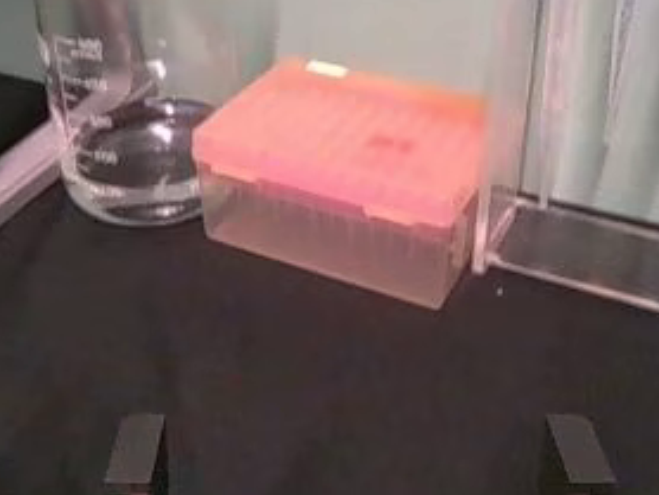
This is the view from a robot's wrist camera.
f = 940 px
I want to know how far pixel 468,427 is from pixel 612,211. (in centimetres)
15.3 centimetres.
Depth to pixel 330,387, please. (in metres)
0.342 metres.
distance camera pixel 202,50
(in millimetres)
386 millimetres.
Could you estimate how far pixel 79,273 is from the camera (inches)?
15.6 inches.
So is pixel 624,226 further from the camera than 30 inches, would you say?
No.
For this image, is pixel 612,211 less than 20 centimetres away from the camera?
No.
